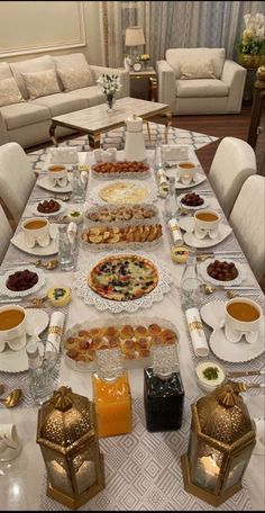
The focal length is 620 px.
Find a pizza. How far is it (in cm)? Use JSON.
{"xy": [124, 277], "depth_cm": 226.8}
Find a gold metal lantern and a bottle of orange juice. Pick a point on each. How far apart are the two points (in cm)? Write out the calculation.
Gold metal lantern: at (71, 448), depth ≈ 145.8 cm
Bottle of orange juice: at (111, 394), depth ≈ 167.4 cm
Offset in the image plane ≈ 11.9 cm
Depth offset = 167.4 − 145.8 = 21.6 cm
Straight-line distance = √(offset in the image plane² + depth offset²) = √(11.9² + 21.6²) = 24.7 cm
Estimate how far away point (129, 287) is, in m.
2.211
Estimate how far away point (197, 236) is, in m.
2.507
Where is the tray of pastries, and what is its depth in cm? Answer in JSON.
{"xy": [117, 338], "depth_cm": 193.9}
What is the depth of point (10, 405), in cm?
177.0
